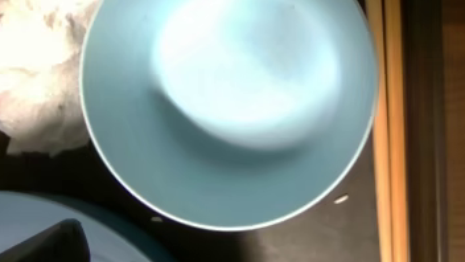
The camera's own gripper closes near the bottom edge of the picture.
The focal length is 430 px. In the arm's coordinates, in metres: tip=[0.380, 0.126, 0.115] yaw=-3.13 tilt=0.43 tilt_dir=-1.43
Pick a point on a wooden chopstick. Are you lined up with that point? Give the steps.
Wooden chopstick: at (387, 185)
Going straight down, the gripper lands at: (304, 175)
Error right in the picture: about 0.041 m
Error up in the picture: about -0.009 m
Picture right, in the arm's axes = (cos(yaw), sin(yaw)) = (cos(-3.13), sin(-3.13)) = (-1.000, -0.012)
Picture up, in the arm's axes = (-sin(yaw), cos(yaw)) = (0.012, -1.000)
Move = error right * picture right + error up * picture up = 0.041 * (-1.000, -0.012) + (-0.009) * (0.012, -1.000) = (-0.041, 0.009) m
Target = tip + move = (0.380, 0.126) + (-0.041, 0.009) = (0.339, 0.135) m
Length of the move = sqrt((-0.041)^2 + 0.009^2) = 0.042 m
Lined up (within 0.02 m)? 0.042 >= 0.02, so no
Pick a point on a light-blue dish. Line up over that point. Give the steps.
Light-blue dish: at (229, 72)
Going straight down, the gripper lands at: (304, 175)
Error right in the picture: about -0.038 m
Error up in the picture: about 0.047 m
Picture right, in the arm's axes = (cos(yaw), sin(yaw)) = (cos(-3.13), sin(-3.13)) = (-1.000, -0.012)
Picture up, in the arm's axes = (-sin(yaw), cos(yaw)) = (0.012, -1.000)
Move = error right * picture right + error up * picture up = -0.038 * (-1.000, -0.012) + 0.047 * (0.012, -1.000) = (0.039, -0.047) m
Target = tip + move = (0.380, 0.126) + (0.039, -0.047) = (0.419, 0.079) m
Length of the move = sqrt(0.039^2 + (-0.047)^2) = 0.061 m
Already lined up (within 0.02 m)? 0.061 >= 0.02, so no
